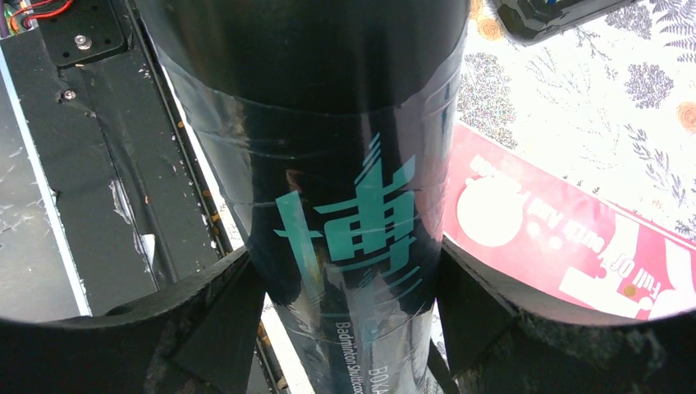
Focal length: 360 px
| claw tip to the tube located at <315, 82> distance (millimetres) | 93 |
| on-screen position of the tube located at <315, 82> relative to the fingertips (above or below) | above |
